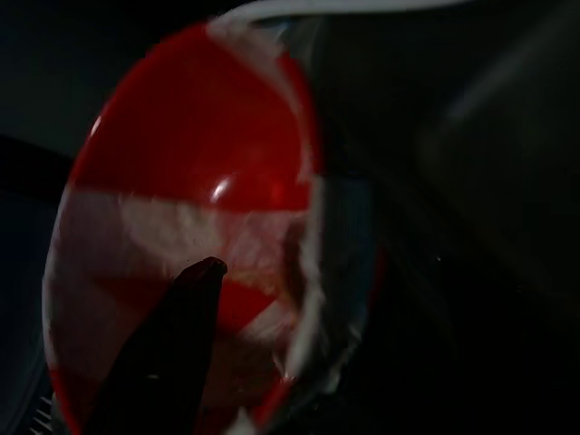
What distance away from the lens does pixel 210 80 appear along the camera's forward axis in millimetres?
166

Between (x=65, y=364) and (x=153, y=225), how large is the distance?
0.075 meters

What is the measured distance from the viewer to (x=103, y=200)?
0.189m

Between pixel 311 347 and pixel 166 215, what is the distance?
5.54 inches

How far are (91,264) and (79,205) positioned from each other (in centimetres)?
3.0

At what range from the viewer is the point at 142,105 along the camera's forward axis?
176 mm

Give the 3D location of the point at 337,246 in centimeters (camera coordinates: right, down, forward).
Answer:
(1.0, 0.7, 8.7)

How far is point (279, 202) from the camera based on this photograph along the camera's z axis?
0.178 metres

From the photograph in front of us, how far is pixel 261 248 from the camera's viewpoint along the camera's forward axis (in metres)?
0.175

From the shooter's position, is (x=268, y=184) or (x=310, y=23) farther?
(x=310, y=23)

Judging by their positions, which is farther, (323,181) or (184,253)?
(184,253)

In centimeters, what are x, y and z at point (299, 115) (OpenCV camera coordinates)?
(0.1, -2.7, 9.9)

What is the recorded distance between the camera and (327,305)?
8.4 centimetres

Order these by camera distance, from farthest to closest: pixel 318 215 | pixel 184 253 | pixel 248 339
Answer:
pixel 184 253 → pixel 248 339 → pixel 318 215

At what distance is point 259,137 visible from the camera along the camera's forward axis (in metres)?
0.177

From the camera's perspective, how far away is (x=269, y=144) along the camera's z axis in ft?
0.577

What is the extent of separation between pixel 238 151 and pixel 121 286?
90mm

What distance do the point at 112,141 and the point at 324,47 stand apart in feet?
0.473

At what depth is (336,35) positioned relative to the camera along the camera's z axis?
238 mm

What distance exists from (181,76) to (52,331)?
0.417ft

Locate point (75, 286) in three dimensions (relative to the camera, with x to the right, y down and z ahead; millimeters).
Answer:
(-105, 34, 177)

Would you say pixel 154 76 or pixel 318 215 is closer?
pixel 318 215

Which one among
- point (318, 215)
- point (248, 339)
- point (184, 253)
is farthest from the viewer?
point (184, 253)
